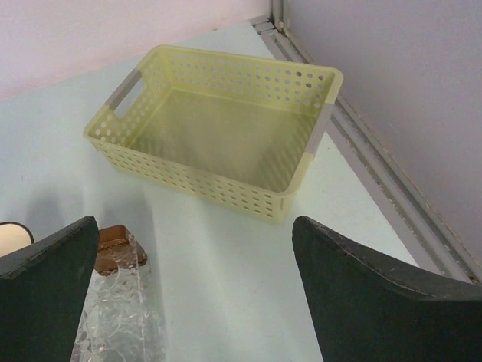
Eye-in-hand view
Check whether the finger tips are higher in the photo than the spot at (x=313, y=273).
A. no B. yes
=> B. yes
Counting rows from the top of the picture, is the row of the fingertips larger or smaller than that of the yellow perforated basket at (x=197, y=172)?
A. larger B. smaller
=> A. larger
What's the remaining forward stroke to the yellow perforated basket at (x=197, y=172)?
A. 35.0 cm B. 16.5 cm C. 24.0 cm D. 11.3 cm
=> B. 16.5 cm
